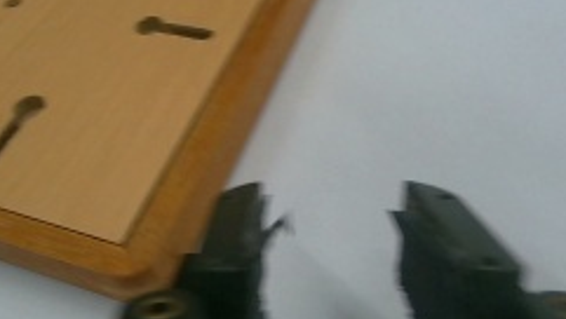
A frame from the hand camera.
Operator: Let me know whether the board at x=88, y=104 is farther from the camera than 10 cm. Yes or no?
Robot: yes
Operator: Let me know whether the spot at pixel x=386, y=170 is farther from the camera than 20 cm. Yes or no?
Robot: no
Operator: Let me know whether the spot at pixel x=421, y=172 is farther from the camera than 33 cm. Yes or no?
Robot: no
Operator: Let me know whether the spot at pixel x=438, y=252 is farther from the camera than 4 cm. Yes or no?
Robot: yes
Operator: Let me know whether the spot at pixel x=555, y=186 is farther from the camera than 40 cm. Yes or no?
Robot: no
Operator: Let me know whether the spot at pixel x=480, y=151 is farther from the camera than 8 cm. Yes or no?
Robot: yes
